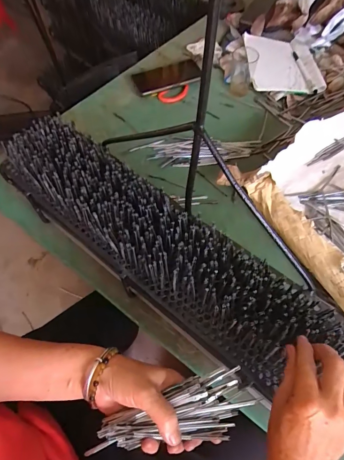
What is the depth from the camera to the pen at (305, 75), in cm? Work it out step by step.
Opposite edges: (292, 51), (315, 94)
Physical span parallel to the image plane ≈ 11.7 cm
Span in pixels = sqrt((315 - 292)^2 + (94 - 51)^2) = 49 px
Focal length ≈ 300 px
Distance from the camera = focal length * physical span / span in pixels = 300 * 11.7 / 49 = 71.6 cm
